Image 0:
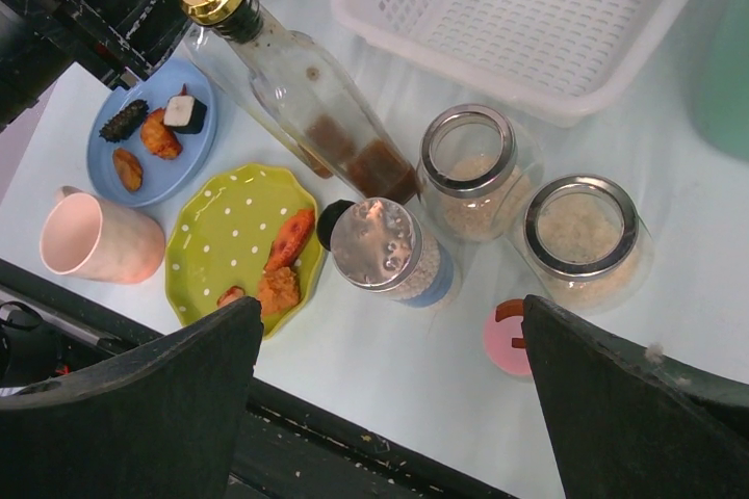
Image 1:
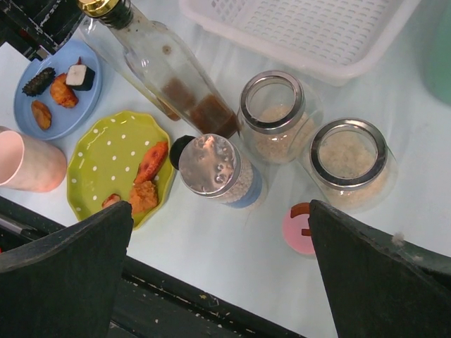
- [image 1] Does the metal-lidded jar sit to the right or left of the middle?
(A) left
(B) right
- (B)
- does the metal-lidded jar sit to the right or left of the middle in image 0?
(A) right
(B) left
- (A)
